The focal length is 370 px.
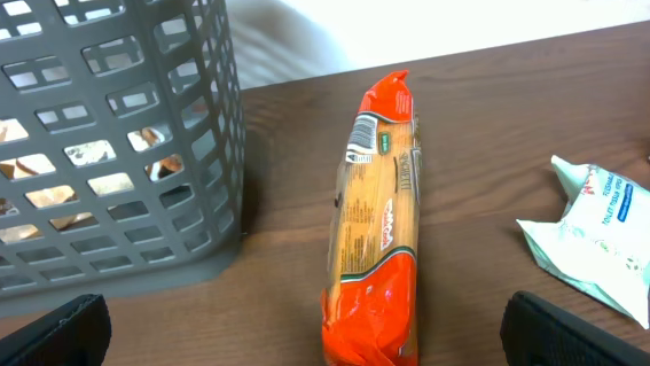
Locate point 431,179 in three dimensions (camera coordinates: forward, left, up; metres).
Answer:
(0.360, -0.101, 0.003)

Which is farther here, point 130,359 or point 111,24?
point 130,359

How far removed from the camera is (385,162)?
12.32 inches

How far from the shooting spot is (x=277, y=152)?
0.435 metres

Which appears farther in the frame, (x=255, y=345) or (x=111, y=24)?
(x=255, y=345)

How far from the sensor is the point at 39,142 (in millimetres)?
180

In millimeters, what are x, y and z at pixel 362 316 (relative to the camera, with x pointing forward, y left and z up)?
(187, -19, -67)

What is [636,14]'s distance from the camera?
1.903 ft

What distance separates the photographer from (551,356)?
0.258ft

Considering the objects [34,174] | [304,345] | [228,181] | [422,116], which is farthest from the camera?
[422,116]

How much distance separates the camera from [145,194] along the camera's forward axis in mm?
214

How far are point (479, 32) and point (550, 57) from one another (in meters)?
0.106

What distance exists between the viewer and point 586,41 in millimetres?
558

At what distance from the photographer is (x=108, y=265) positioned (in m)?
0.253

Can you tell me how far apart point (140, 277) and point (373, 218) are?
0.180m

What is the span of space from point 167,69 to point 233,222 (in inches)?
5.19

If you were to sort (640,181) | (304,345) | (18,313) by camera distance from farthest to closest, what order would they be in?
(640,181) → (18,313) → (304,345)

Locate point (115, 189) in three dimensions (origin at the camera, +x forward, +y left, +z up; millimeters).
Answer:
(212, 123, -4)

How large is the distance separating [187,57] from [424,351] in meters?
0.221

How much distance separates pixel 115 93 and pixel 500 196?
303 millimetres

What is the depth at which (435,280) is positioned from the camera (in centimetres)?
27.1

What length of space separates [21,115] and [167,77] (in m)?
0.070

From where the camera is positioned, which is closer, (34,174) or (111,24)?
(111,24)
